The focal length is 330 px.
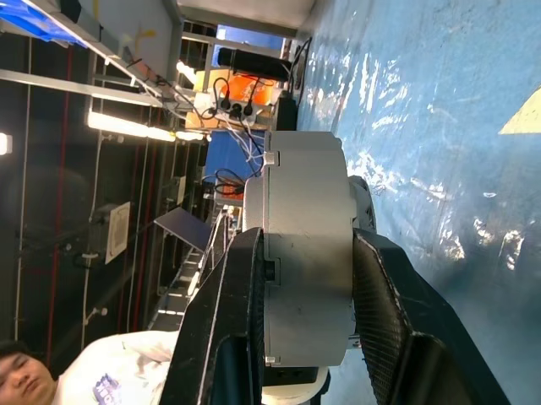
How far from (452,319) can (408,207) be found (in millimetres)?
159

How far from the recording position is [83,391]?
38.43 inches

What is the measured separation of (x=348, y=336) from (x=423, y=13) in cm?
24.4

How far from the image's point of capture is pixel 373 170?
279 mm

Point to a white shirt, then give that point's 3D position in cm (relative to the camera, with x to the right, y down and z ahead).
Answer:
(101, 380), at (-49.1, 52.2, 97.9)

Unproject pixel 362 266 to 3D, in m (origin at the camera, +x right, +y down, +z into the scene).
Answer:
(0.024, 0.015, 0.083)

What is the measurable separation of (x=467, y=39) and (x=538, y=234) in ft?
0.39

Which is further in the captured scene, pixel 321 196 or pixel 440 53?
pixel 440 53

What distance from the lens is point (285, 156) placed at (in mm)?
106

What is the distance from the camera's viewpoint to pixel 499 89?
14.7 cm

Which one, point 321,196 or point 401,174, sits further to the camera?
point 401,174

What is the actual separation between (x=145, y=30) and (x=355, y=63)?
25.38 inches

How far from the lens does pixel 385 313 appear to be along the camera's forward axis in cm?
6.9

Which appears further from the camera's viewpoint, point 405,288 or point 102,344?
point 102,344

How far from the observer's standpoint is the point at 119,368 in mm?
985

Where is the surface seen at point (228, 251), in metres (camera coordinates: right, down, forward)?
(-0.009, 0.011, 0.079)

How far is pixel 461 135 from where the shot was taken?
0.17 m

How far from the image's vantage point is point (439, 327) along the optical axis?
0.199 feet
